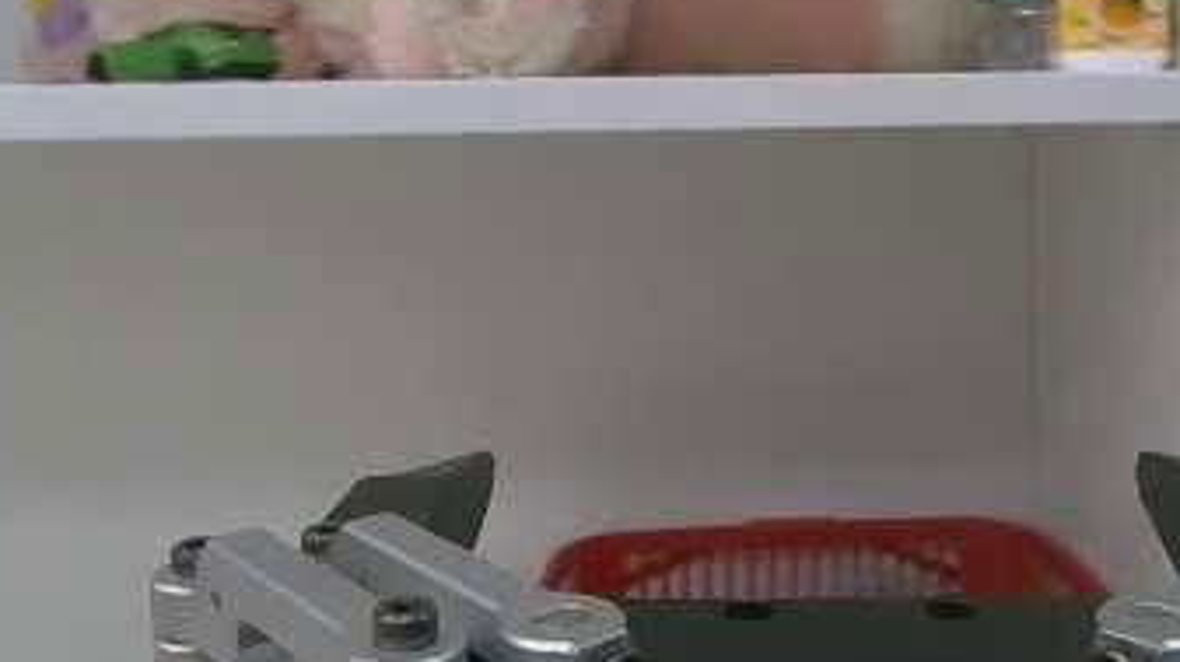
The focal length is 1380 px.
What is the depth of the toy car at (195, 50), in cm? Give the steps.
True span ≈ 7.3 cm
Edges: (96, 50), (278, 50)
Span in the image = 278 - 96 = 182 px
Depth = focal length × true span / span in the image = 1380 × 7.3 / 182 = 55.4 cm
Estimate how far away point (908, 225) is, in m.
0.72
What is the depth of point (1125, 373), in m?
0.59
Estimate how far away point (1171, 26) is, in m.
0.53
